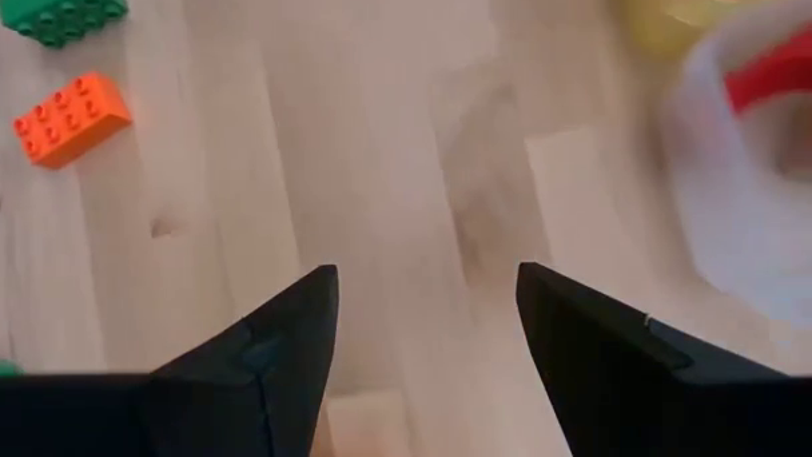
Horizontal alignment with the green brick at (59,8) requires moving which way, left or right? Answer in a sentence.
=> In the photo, the green brick at (59,8) is found to the left of the gripper.
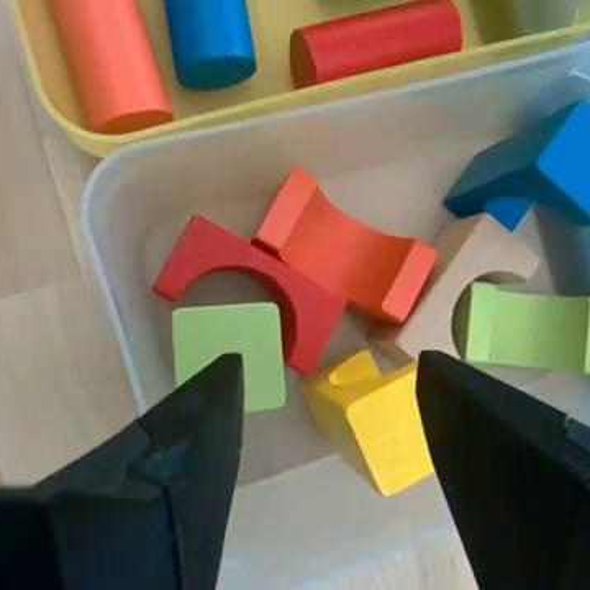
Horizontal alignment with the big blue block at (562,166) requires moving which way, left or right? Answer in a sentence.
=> In the photo, the big blue block at (562,166) is found to the right of the gripper.
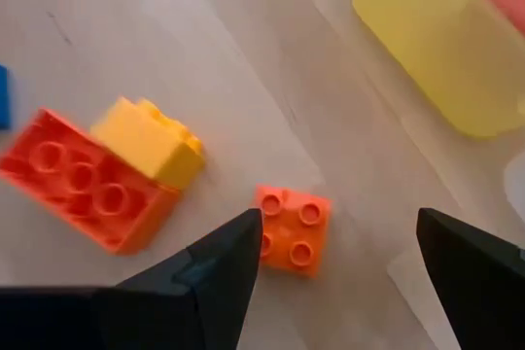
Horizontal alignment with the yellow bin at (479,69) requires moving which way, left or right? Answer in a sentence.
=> In the photo, the yellow bin at (479,69) is found to the right of the gripper.
